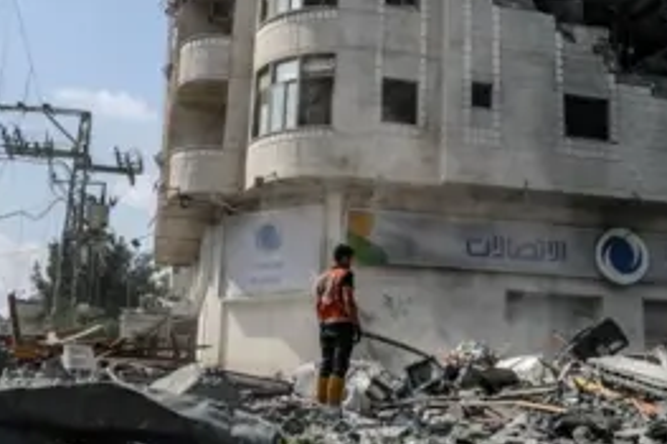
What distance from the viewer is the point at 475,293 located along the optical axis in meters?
23.0

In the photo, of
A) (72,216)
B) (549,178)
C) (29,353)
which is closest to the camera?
(29,353)

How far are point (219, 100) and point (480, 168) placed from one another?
8.14 m

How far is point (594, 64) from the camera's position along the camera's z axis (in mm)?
24371

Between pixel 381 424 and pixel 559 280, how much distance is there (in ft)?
46.5

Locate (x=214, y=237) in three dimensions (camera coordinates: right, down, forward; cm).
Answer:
(-303, 34, 2557)

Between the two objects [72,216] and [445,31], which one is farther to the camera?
[72,216]

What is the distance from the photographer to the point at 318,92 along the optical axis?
23.1 m

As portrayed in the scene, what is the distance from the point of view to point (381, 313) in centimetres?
2246

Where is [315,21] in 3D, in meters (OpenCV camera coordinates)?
(-0.43, -4.94, 23.25)

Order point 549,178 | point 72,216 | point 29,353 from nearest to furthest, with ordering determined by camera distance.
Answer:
point 29,353
point 549,178
point 72,216

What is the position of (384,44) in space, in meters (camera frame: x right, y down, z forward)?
(1.25, -4.38, 23.14)

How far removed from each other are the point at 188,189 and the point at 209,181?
1.75 feet

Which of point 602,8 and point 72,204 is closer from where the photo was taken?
point 602,8

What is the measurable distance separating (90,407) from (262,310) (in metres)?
16.7

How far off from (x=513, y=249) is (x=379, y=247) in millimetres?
3498

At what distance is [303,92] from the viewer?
23.1 meters

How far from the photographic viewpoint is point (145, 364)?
851 inches

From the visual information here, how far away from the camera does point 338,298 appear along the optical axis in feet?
39.7

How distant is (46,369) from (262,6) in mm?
12995

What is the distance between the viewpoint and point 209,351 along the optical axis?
24.5 m

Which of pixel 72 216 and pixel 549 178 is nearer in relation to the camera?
pixel 549 178

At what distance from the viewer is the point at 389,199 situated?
2316 cm
